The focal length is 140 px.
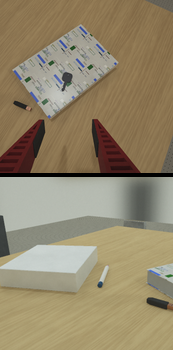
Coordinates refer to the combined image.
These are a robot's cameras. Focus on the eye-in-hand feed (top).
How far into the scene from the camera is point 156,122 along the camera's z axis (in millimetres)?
366

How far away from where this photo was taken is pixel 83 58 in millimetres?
363

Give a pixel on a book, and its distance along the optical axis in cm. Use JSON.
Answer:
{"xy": [60, 60], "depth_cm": 35.4}

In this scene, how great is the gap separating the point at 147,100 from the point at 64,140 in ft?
0.80

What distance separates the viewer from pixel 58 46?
365 millimetres

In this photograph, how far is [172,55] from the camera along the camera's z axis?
0.43 m

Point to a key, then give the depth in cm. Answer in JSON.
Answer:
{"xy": [66, 79], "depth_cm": 33.8}

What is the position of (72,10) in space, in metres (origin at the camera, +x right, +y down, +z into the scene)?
(-0.045, -0.248, 0.441)

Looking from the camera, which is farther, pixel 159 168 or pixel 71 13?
pixel 71 13

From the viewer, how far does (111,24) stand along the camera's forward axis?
0.44m

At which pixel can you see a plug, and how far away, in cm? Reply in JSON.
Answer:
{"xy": [22, 105], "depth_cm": 33.0}

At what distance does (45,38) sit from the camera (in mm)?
402

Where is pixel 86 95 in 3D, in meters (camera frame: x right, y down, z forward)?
(0.001, 0.024, 0.366)

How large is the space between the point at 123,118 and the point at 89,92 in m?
0.11

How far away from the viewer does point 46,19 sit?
1.380ft

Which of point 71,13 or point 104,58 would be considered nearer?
point 104,58

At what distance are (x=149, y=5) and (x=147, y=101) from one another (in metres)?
0.33

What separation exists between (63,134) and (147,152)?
0.21 metres

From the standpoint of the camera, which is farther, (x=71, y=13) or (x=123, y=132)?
(x=71, y=13)

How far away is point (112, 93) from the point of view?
0.38 m
